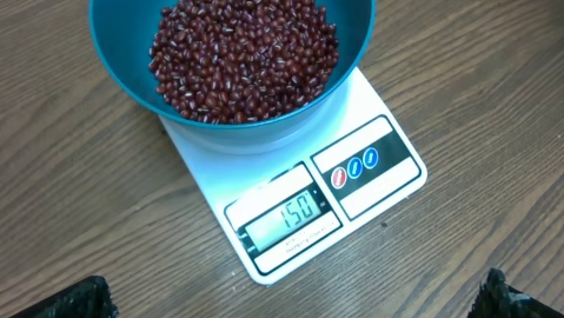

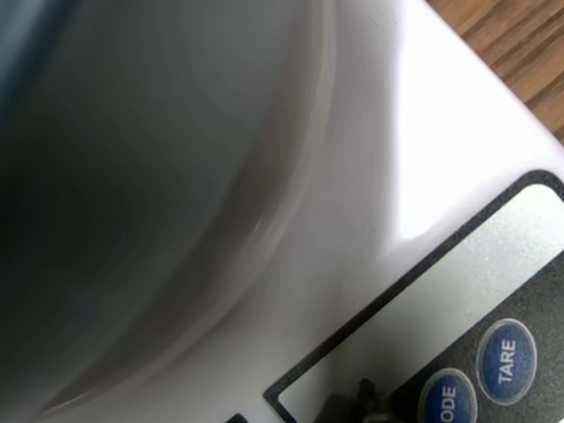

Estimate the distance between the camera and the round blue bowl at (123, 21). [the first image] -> 253 millimetres
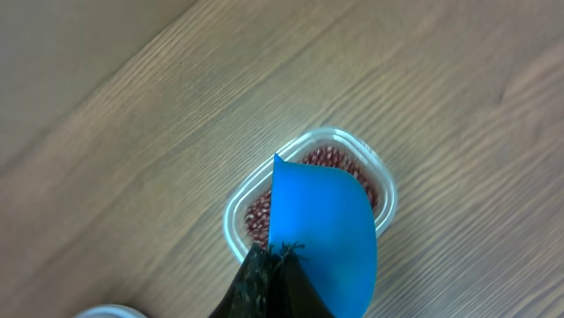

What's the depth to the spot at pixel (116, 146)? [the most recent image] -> 396 millimetres
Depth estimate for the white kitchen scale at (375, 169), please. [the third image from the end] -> 283 millimetres
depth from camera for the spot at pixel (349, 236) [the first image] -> 285 millimetres
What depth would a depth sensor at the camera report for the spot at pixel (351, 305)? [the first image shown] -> 271 millimetres
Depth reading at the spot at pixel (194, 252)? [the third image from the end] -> 284 millimetres
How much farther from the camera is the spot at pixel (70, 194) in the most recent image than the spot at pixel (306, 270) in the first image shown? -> 117 millimetres
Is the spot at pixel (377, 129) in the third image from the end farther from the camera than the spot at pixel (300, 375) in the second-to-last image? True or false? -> true
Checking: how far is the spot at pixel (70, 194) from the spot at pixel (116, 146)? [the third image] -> 94 millimetres
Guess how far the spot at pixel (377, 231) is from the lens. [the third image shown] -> 258 millimetres
